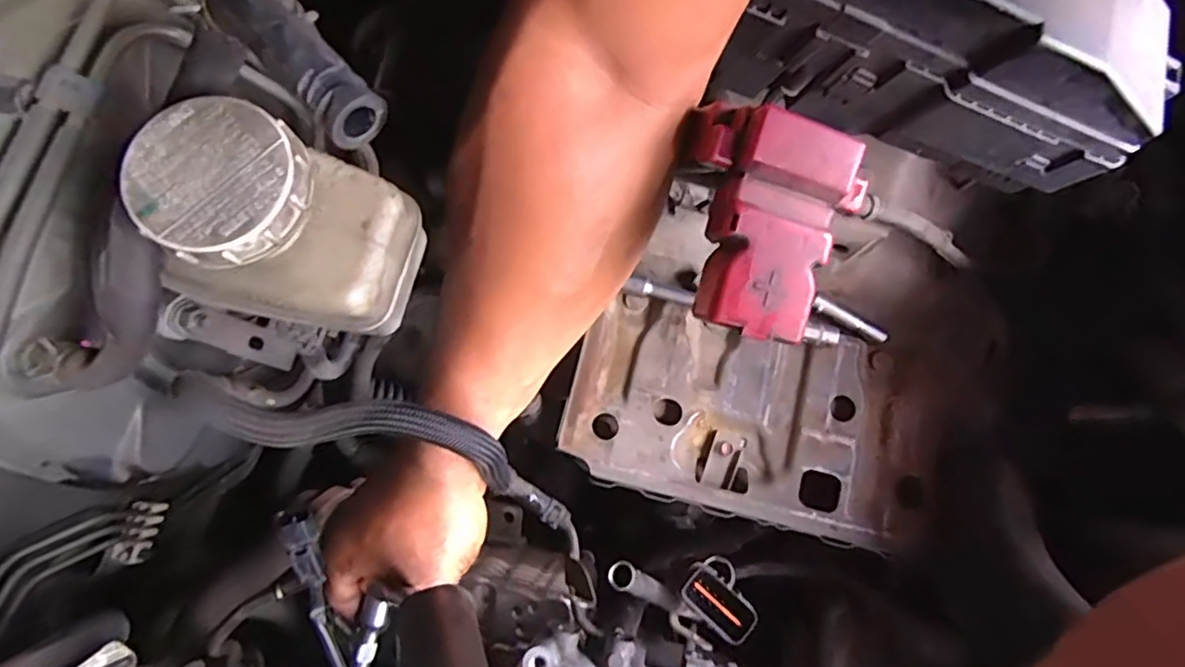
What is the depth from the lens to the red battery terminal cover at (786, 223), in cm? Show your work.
Opposite edges: (775, 105), (775, 340)
Physical size parallel to the image plane: about 11.0 cm
Size in the image = 340 - 105 = 235 px
Focal length: about 620 px
Distance from the camera = focal length * physical size / size in the image = 620 * 11.0 / 235 = 29.0 cm
